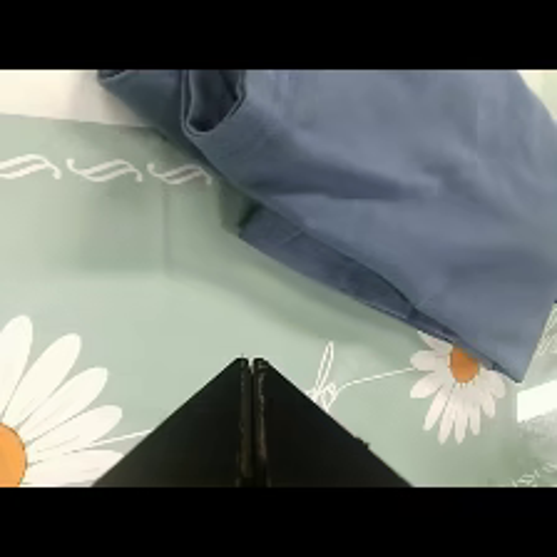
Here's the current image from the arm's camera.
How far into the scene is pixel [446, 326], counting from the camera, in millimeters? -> 368
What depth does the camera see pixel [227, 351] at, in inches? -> 12
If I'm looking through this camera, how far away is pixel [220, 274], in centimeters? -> 29
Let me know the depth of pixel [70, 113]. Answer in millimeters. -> 238
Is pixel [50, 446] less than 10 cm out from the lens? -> No
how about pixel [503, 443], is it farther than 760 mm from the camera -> No
